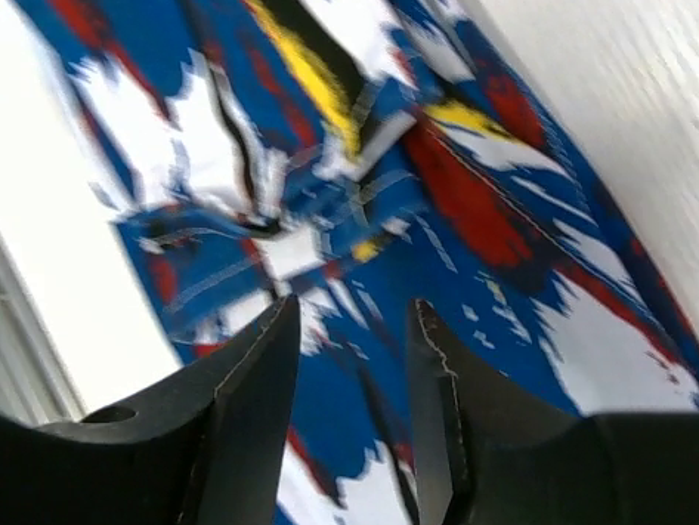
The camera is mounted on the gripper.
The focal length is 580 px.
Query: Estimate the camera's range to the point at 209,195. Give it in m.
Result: about 0.262 m
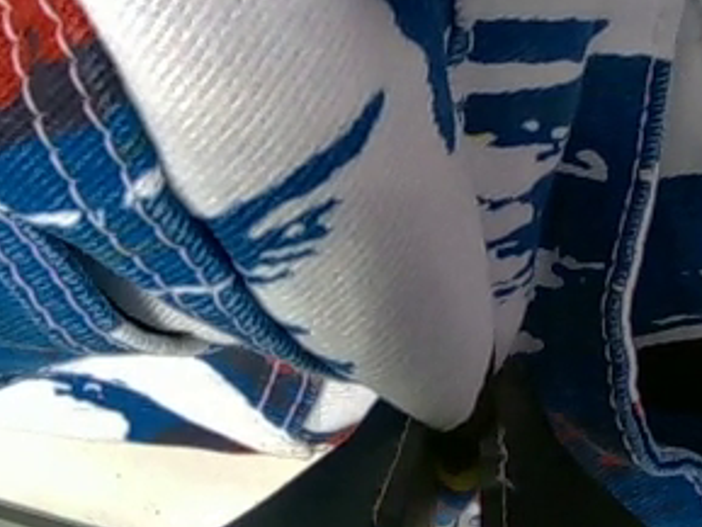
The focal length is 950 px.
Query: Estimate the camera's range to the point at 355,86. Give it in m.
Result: about 0.079 m
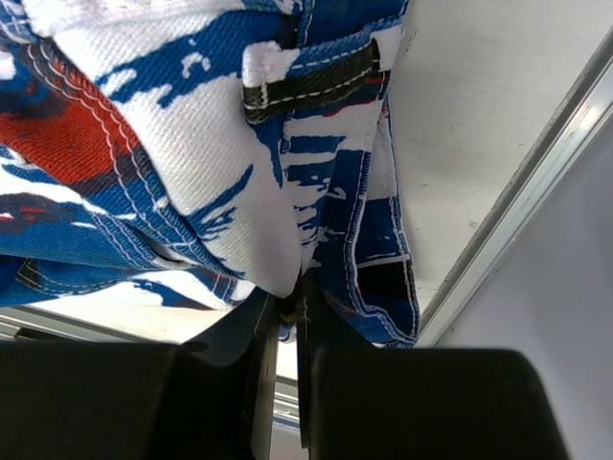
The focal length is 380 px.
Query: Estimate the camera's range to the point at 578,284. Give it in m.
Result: about 0.157 m
